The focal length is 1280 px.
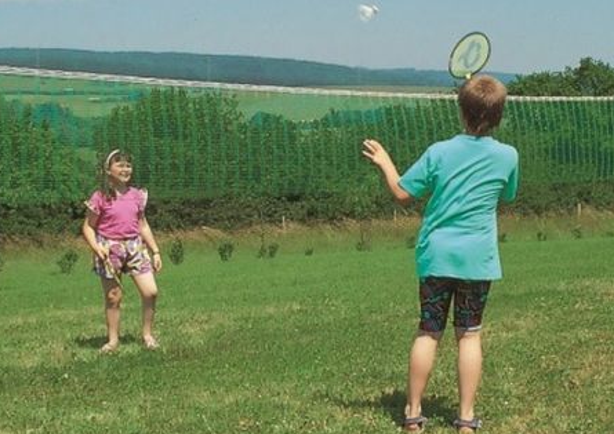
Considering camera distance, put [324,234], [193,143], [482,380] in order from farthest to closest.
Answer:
[324,234], [193,143], [482,380]

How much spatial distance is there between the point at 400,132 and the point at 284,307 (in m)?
9.57

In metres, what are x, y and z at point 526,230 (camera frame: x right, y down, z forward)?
(6.54, 0.41, 38.73)

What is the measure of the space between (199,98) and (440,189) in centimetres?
1600

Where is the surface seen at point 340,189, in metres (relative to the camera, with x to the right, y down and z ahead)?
(0.66, -0.55, 25.61)

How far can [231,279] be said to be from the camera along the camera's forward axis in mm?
22220

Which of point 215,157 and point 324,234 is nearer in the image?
point 215,157

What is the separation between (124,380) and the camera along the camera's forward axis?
9.84 m

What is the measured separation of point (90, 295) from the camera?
19.2m

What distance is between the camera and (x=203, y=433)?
303 inches

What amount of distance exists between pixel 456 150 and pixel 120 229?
4656 millimetres

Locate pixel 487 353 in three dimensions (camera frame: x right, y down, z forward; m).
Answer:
(1.48, 1.12, 10.64)

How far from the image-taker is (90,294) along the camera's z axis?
19526mm

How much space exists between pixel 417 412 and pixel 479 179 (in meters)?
1.42

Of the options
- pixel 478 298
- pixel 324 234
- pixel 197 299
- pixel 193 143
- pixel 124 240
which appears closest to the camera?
pixel 478 298

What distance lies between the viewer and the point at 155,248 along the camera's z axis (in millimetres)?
11549

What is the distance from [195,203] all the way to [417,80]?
69.3 feet

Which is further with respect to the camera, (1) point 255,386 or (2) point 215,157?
(2) point 215,157

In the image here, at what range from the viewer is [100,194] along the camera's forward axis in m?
11.4

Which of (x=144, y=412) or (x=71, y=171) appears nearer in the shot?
(x=144, y=412)

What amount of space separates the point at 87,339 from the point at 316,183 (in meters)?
13.2

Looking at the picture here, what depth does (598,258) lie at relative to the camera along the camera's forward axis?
24286 mm

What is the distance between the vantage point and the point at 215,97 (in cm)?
2343
